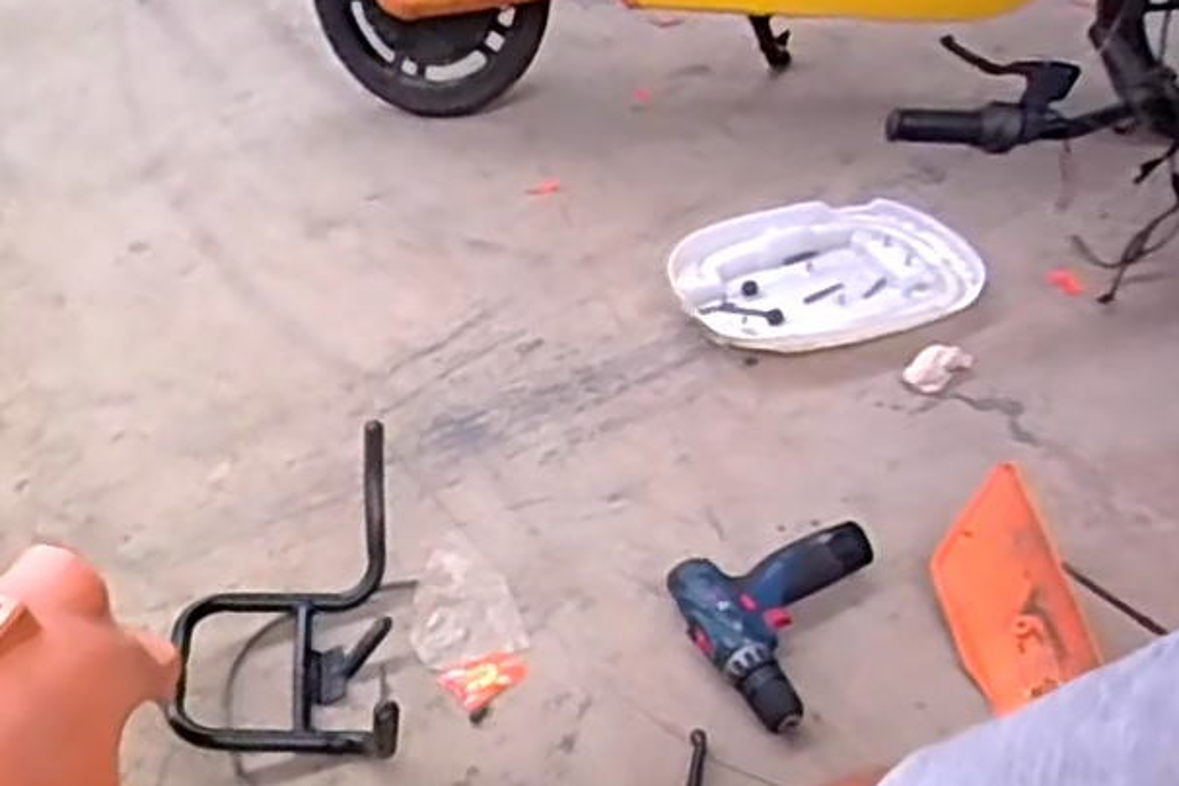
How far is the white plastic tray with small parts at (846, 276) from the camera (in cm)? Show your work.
Opposite edges: (678, 305), (973, 246)
Physical size ~ 37.2 cm
Apparent size = sqrt((973 - 678)**2 + (305 - 246)**2) = 301 px
Focal length ~ 1150 px
Distance from the camera = focal length * physical size / apparent size = 1150 * 37.2 / 301 = 142.1 cm
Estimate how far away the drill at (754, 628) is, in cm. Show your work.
Opposite edges: (782, 546), (782, 735)
Physical size ~ 17.5 cm
Apparent size = 735 - 546 = 189 px
Distance from the camera = focal length * physical size / apparent size = 1150 * 17.5 / 189 = 106.5 cm
